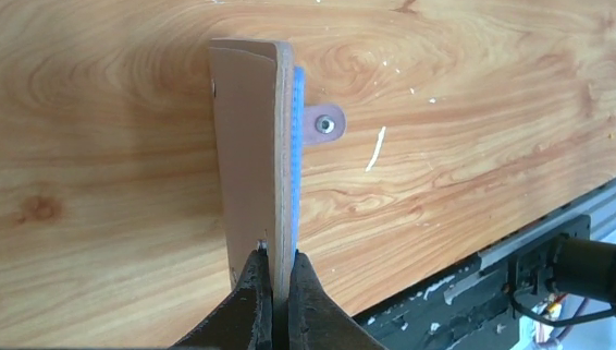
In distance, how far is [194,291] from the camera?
23.5 cm

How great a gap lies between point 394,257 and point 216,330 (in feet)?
0.908

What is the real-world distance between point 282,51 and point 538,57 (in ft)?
1.453

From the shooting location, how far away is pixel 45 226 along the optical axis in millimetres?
186

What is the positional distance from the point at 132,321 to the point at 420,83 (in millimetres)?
251

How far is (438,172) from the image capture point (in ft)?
1.226

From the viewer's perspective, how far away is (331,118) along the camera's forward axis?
282mm

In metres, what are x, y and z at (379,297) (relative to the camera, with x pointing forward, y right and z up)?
(0.338, 0.051, -0.088)

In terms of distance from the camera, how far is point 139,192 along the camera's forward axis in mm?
212

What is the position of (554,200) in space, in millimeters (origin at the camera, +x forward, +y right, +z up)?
(537, 276, -29)

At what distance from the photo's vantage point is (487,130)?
418 mm

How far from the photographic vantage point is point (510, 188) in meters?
0.462

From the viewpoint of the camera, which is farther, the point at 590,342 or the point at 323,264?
the point at 590,342

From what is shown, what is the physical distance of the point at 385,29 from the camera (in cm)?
31.7

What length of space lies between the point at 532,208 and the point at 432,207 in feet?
0.615

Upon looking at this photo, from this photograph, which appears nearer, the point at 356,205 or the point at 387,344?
the point at 356,205

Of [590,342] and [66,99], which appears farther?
[590,342]

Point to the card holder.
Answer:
(251,148)
